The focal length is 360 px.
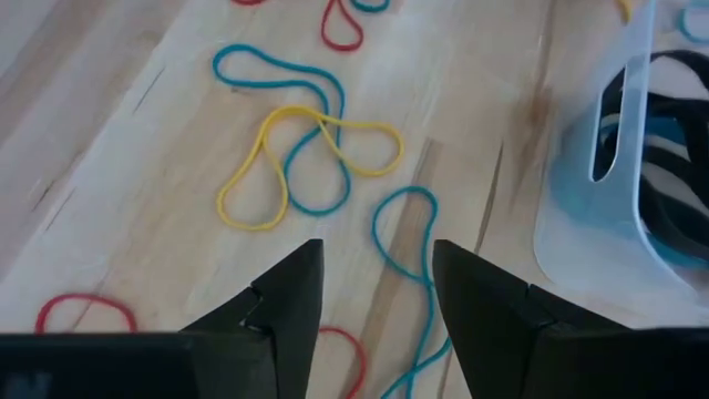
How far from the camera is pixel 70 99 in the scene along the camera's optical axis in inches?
8.28

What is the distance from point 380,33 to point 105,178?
0.186m

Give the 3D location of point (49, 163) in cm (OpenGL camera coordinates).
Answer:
(-16.8, 2.0, -19.8)

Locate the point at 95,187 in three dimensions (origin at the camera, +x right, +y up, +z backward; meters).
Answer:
(-0.139, 0.006, -0.195)

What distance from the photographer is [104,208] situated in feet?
0.630

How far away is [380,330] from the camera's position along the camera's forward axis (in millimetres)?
180

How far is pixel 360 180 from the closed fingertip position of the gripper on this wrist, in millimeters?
99

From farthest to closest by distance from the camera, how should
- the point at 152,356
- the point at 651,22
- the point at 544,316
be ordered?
the point at 651,22
the point at 544,316
the point at 152,356

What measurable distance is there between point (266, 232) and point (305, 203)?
2.6 cm

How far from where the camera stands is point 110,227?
18.9cm

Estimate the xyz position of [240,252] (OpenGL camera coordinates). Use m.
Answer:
(-0.058, -0.028, -0.188)

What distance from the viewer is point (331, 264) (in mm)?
189

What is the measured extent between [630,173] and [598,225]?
0.088 meters

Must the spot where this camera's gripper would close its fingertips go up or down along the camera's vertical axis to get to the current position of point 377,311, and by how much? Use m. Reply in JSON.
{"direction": "down", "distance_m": 0.039}

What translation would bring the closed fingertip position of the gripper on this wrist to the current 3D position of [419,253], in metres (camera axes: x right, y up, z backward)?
(0.026, -0.010, -0.083)

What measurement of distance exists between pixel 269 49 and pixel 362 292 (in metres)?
0.159

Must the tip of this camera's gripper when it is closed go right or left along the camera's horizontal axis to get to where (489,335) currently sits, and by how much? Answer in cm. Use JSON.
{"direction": "right", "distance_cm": 1.9}

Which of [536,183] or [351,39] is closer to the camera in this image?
[536,183]

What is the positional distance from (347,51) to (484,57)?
0.293 ft

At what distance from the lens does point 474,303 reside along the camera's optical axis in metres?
0.081

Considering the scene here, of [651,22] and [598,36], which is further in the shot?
[598,36]

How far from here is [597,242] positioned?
0.653 ft

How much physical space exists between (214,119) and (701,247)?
256 mm

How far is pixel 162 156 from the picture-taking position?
0.202 m

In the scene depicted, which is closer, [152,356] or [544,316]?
[152,356]

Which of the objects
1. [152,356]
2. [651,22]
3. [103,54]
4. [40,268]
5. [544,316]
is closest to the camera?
[152,356]

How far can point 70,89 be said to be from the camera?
21.2 cm
